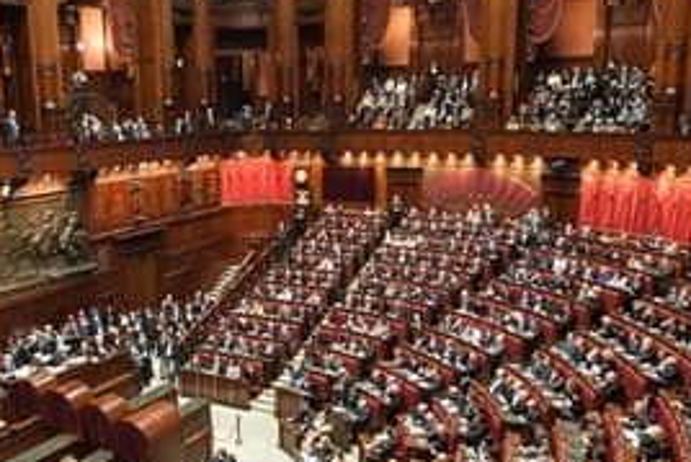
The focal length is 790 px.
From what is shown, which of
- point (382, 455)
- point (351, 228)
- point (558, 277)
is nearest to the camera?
point (382, 455)

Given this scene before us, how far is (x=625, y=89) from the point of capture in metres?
19.9

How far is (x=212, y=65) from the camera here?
2375 centimetres

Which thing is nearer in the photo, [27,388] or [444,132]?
[27,388]

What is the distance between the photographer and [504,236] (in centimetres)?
1833

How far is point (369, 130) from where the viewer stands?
2222cm

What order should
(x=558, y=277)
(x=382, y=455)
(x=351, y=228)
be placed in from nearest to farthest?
(x=382, y=455) < (x=558, y=277) < (x=351, y=228)

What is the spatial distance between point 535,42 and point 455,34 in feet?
11.3

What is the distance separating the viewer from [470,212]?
2070cm

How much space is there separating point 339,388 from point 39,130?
387 inches

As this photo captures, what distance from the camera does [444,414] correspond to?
1187cm

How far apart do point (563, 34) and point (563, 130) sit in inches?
184

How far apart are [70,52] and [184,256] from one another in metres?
6.24

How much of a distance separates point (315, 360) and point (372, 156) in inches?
349

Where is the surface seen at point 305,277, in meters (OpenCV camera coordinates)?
(-0.99, 1.13, 18.85)

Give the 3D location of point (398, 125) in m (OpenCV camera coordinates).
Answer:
(1.36, -2.83, 22.51)

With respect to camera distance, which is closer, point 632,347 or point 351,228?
point 632,347

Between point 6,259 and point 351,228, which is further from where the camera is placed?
point 351,228

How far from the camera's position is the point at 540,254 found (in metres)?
17.2

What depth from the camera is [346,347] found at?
50.1 feet

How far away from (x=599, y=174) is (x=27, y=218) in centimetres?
1281

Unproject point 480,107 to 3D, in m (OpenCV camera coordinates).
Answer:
(3.37, -3.09, 21.30)

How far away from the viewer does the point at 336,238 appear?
2065 centimetres
